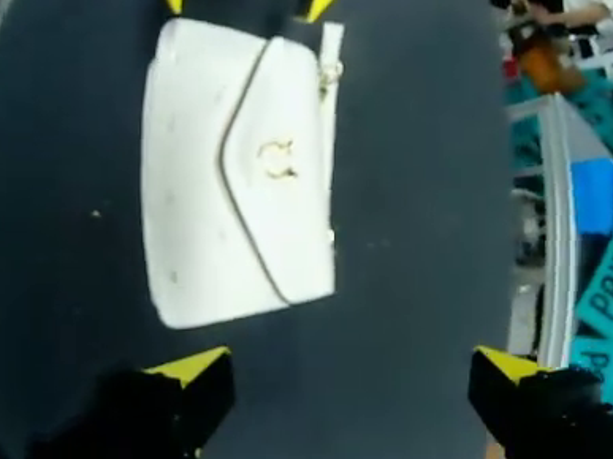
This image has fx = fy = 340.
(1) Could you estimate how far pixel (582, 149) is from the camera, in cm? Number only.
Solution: 72.0
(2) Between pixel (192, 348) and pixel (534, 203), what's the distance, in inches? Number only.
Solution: 53.5
